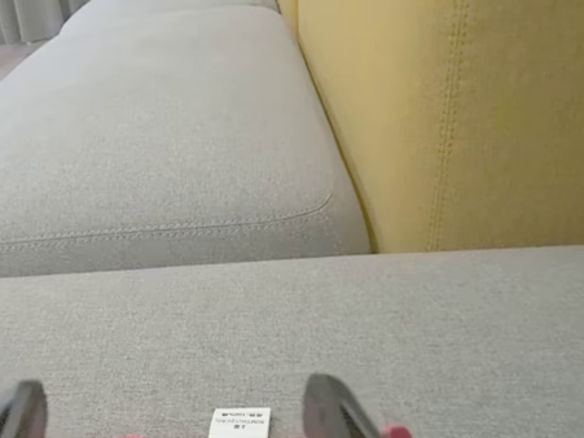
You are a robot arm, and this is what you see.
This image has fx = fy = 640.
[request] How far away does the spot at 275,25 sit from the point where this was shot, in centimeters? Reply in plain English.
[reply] From where the picture was taken, the spot at 275,25 is about 135.0 centimeters away.
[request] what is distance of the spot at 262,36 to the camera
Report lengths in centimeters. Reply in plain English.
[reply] From where the picture was taken, the spot at 262,36 is about 122.2 centimeters away.
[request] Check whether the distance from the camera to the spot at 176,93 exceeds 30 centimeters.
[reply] Yes
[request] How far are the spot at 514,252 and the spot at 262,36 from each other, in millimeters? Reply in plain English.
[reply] In the real scene, the spot at 514,252 and the spot at 262,36 are separated by 858 millimeters, point to point.
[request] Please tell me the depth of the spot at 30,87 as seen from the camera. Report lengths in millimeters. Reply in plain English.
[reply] From the lens, the spot at 30,87 is about 957 millimeters away.
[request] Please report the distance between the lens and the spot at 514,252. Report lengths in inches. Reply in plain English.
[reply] The spot at 514,252 has a depth from the camera of 18.2 inches.
